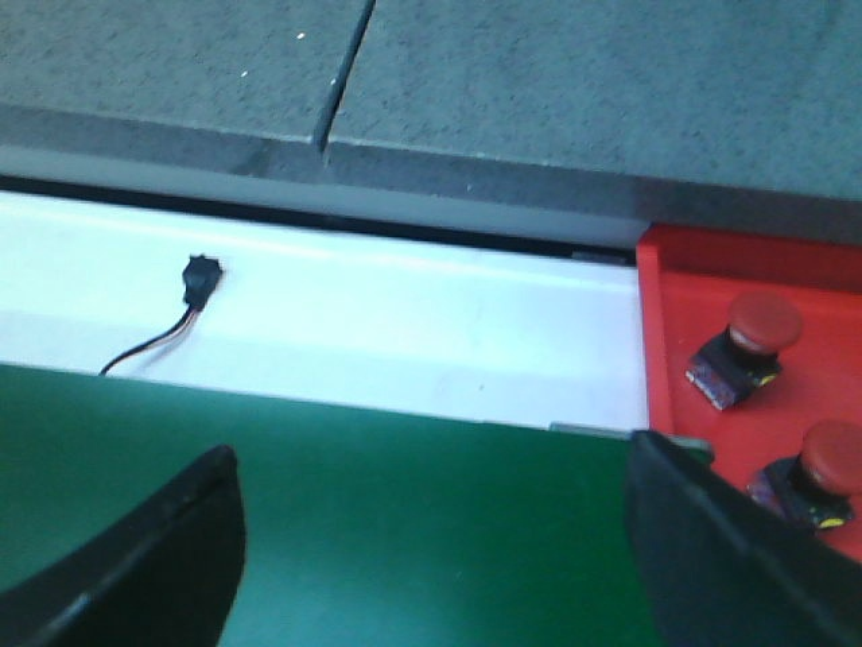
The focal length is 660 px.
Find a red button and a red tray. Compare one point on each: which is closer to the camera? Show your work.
Red button: at (833, 441), depth ≈ 31.5 cm
Red tray: at (692, 270), depth ≈ 46.4 cm
Comparison: 31.5 < 46.4
Answer: red button
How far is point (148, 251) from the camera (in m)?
0.474
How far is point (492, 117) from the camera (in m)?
0.423
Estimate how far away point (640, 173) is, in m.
0.396
